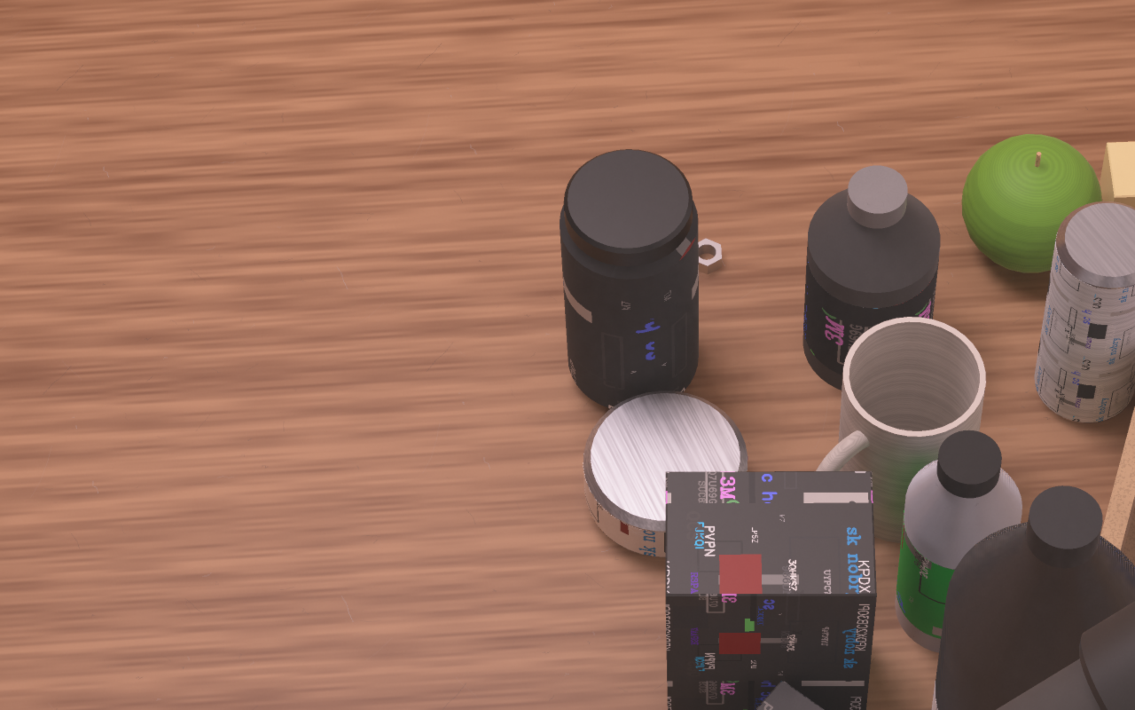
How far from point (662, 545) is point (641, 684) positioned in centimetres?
7.4

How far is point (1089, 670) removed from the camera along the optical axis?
1.214 metres

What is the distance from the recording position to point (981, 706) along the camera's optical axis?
4.591ft

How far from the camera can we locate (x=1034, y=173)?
5.654ft

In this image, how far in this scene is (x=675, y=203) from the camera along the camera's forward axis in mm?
1621

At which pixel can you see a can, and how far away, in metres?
(1090, 316), 1.632 metres

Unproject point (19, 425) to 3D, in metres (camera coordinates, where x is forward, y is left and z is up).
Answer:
(1.740, 0.293, -0.038)

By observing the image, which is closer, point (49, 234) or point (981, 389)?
point (981, 389)

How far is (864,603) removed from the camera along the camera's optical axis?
1.490m

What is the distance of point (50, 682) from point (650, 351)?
350 millimetres

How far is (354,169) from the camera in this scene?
1.826 m

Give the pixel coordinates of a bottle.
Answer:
(949, 526)

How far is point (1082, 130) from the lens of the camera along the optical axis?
1.824 meters

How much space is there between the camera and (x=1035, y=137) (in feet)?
5.722

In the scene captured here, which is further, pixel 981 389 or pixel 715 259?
pixel 715 259

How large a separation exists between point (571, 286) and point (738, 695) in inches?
9.13

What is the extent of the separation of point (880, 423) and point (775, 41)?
34.4 centimetres

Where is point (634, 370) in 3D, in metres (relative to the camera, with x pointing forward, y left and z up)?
(1.691, -0.035, -0.008)
